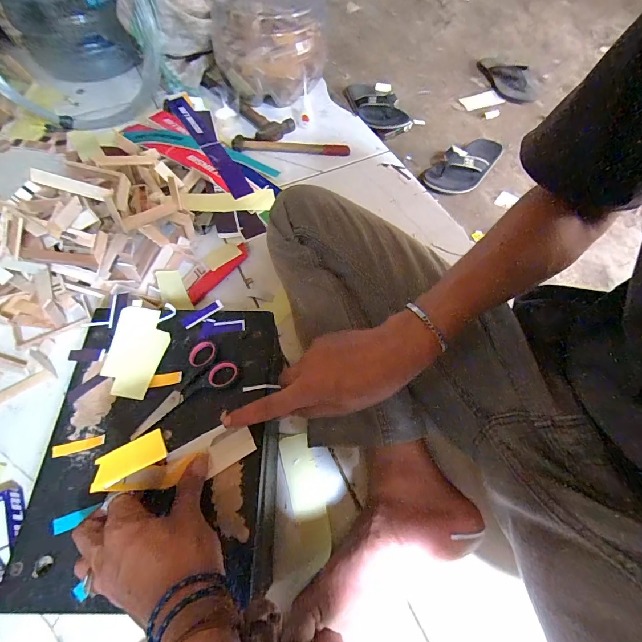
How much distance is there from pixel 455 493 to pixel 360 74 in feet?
3.962

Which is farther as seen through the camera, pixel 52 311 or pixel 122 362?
pixel 52 311

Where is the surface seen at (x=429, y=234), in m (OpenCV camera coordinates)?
(0.191, -0.153, 0.643)

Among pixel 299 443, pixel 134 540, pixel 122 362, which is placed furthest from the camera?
pixel 299 443

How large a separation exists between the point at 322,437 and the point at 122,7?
0.823 metres

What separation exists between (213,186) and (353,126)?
351 mm

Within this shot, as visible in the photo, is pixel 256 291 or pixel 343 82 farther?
pixel 343 82

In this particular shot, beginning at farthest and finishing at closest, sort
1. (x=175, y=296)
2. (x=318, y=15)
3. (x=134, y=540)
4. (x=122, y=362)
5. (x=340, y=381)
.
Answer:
(x=318, y=15) > (x=175, y=296) > (x=122, y=362) > (x=340, y=381) > (x=134, y=540)

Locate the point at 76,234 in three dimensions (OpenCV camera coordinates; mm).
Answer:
(-333, -118, 494)

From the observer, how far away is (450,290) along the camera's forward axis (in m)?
0.344

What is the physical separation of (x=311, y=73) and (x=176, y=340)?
0.687 m

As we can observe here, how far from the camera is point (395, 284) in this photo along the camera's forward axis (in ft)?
1.566

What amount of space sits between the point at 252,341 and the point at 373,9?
145.3cm

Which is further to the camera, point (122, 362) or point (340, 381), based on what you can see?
point (122, 362)

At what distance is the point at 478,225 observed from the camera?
83.5cm

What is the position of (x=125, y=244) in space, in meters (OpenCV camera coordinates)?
(-0.296, -0.116, 0.551)

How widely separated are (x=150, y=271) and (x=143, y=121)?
0.382 meters

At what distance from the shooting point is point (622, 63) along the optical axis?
253mm

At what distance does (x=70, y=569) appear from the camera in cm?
30.4

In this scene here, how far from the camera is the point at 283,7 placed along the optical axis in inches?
25.88

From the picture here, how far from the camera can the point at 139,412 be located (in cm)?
35.7

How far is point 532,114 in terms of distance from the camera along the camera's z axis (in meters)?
1.084

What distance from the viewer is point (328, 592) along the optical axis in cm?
34.9
